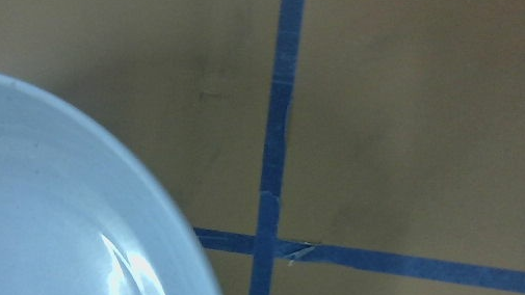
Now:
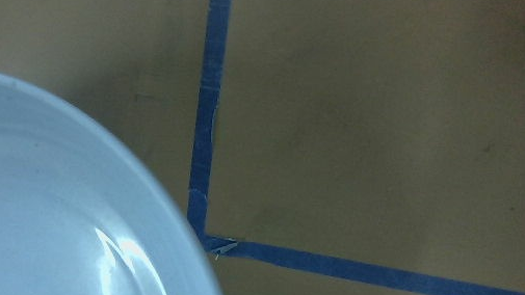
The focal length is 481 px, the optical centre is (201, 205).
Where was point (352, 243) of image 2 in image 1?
[441, 243]
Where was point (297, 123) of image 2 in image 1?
[380, 116]
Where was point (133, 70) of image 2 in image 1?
[198, 67]
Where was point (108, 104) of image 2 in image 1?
[171, 104]
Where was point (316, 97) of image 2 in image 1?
[401, 87]
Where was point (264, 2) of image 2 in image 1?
out of view
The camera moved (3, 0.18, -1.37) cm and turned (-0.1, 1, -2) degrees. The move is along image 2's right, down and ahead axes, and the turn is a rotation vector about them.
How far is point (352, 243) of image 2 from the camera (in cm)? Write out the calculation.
Same point in image 1: (441, 243)
Lens distortion: small
With the camera's turn undone = (441, 243) rotated by (0.1, -1, 2) degrees = (429, 250)
Disparity in x = 429 - 352 = 77 px
Pixels from centre = 429 - 201 = 228 px
Depth = (focal length * move right - pixels from centre * move ahead) / disparity = (481 * 3 - 228 * (-1.37)) / 77 = (1443 - (-312.36)) / 77 = 1755.36 / 77 = 22.8 cm
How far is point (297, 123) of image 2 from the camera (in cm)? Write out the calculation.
Same point in image 1: (380, 116)
Lens distortion: small
With the camera's turn undone = (380, 116) rotated by (0.1, -1, 2) degrees = (374, 122)
Disparity in x = 374 - 297 = 77 px
Pixels from centre = 374 - 201 = 173 px
Depth = (focal length * move right - pixels from centre * move ahead) / disparity = (481 * 3 - 173 * (-1.37)) / 77 = (1443 - (-237.01)) / 77 = 1680.01 / 77 = 21.8 cm
